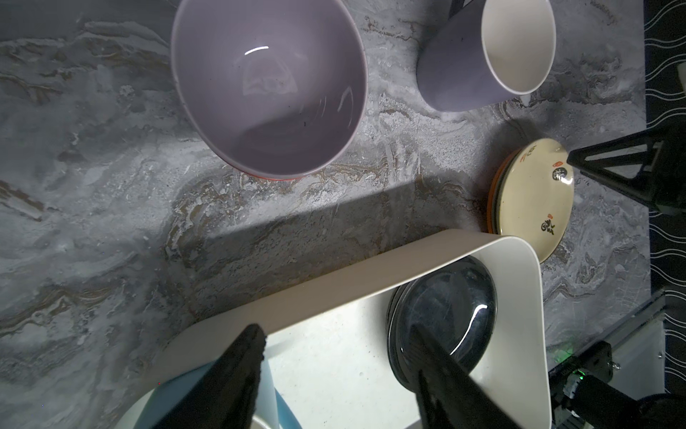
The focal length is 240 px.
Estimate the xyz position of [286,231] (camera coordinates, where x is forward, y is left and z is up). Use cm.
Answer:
(23.2, 4.9, -2.8)

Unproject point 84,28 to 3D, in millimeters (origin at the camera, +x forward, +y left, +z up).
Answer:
(174, 184, 116)

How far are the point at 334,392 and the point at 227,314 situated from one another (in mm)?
149

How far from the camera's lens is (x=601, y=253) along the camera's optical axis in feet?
1.326

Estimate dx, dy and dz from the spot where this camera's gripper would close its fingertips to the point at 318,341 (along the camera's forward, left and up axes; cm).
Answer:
(15.4, 1.9, -8.5)

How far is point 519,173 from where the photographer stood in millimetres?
301

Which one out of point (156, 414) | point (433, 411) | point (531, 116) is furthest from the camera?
point (531, 116)

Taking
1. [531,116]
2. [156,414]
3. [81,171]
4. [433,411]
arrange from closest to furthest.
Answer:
[433,411] → [156,414] → [81,171] → [531,116]

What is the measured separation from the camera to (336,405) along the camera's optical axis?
0.854 feet

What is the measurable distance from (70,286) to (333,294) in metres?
0.200

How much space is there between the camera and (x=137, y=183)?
0.628ft

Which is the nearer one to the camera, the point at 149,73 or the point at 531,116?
the point at 149,73

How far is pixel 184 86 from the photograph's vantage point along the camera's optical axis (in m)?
0.130

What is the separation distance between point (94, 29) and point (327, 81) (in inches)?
6.90

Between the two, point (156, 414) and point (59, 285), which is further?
point (59, 285)

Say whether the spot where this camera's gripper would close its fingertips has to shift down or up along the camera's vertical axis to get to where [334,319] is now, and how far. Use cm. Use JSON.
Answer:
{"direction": "down", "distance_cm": 6.6}

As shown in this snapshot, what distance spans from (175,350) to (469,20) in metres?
0.322

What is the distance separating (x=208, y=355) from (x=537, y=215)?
0.404 m

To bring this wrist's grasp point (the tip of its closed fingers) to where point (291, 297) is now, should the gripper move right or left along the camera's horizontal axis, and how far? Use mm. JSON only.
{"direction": "left", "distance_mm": 38}

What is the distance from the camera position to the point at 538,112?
333mm

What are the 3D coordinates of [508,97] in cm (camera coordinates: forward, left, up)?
(20.8, -14.9, 8.3)

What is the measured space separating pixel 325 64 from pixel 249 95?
65 mm

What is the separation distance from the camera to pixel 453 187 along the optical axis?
294mm

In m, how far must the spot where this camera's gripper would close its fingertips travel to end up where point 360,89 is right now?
0.140

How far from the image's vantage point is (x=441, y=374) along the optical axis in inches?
2.51

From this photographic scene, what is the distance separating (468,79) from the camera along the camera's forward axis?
0.688 feet

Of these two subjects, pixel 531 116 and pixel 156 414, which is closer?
pixel 156 414
